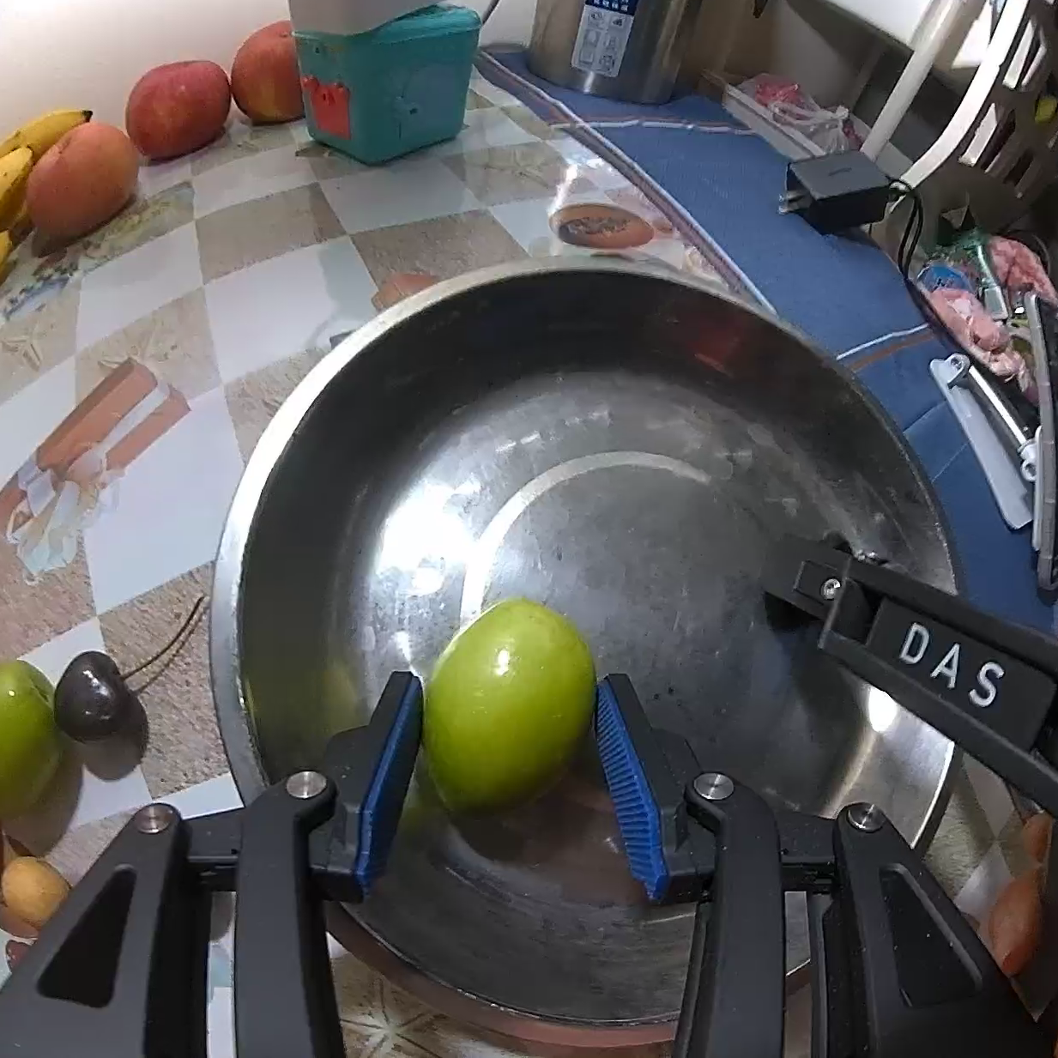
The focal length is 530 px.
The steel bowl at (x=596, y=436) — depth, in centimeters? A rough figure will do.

17 cm

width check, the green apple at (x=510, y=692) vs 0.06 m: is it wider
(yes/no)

no

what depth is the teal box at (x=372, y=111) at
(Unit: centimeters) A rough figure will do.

19 cm

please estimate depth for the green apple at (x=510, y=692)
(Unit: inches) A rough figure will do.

4 in

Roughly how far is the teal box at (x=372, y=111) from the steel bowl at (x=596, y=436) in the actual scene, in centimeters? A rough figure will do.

20 cm

